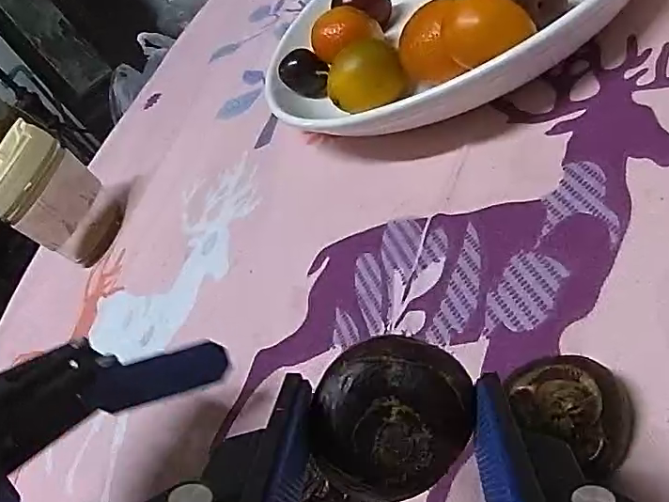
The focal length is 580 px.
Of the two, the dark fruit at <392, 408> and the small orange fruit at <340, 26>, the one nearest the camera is the dark fruit.
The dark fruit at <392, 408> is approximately 1.2 inches in width.
